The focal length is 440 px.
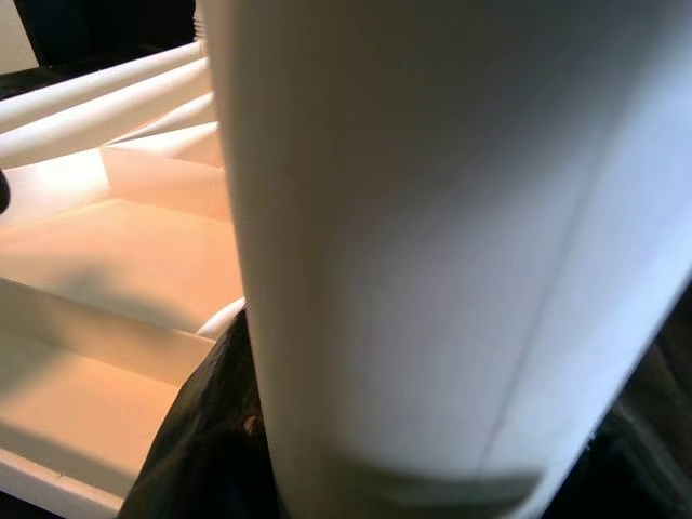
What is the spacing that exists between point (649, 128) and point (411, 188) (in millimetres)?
24

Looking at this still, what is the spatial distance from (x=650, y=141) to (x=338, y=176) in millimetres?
32

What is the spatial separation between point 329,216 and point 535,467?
41 millimetres

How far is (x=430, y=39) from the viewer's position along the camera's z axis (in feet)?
0.135

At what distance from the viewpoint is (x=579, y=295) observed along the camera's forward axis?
1.96 inches

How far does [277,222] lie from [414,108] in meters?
0.020

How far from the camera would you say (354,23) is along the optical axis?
4.0 cm

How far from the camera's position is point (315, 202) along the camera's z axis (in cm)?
4.8

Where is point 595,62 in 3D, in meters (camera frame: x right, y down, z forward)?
(0.024, -0.018, 0.041)

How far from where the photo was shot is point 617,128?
1.71 inches

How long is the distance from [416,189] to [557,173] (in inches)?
0.59

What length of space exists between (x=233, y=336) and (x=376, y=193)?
0.034m

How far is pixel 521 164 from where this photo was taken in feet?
0.148

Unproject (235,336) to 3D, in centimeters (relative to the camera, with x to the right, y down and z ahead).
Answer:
(-1.7, 1.2, 6.6)

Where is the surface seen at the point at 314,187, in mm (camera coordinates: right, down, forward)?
(-3, -7, 48)

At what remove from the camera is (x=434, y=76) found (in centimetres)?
4.3

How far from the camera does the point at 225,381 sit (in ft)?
0.199

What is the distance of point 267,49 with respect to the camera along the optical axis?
4.4cm
